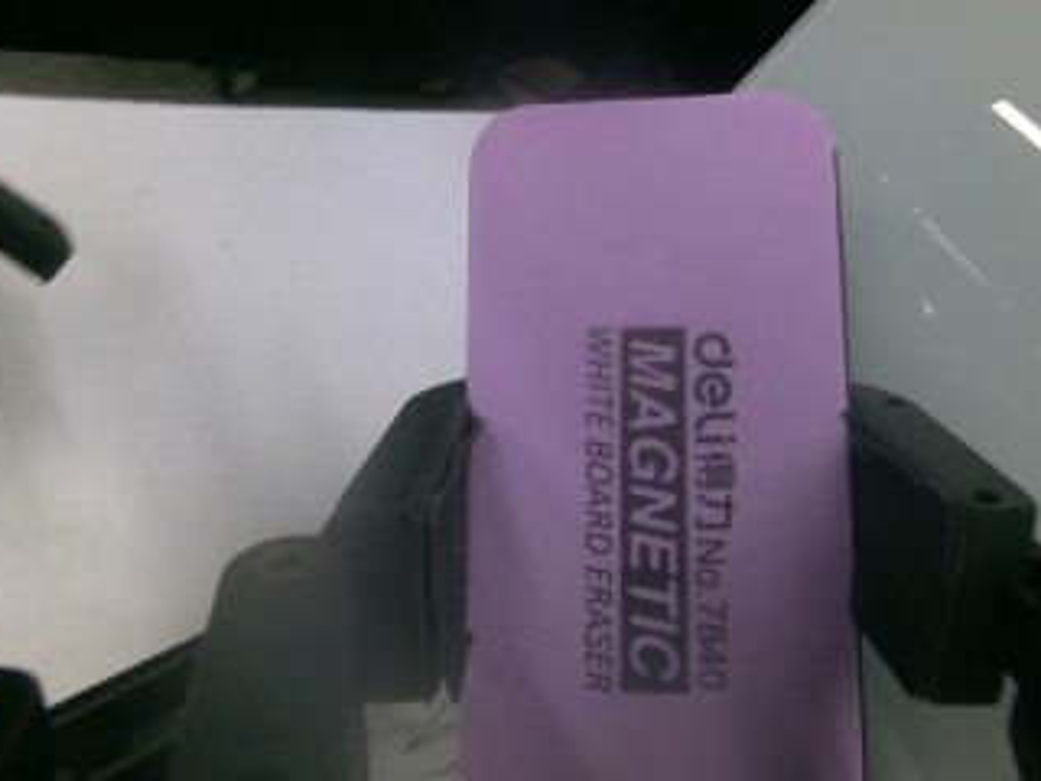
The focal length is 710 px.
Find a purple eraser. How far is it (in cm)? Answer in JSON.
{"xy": [662, 655], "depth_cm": 8.7}
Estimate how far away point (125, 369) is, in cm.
27.3
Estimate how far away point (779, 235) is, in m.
0.090
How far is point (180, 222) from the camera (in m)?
0.321
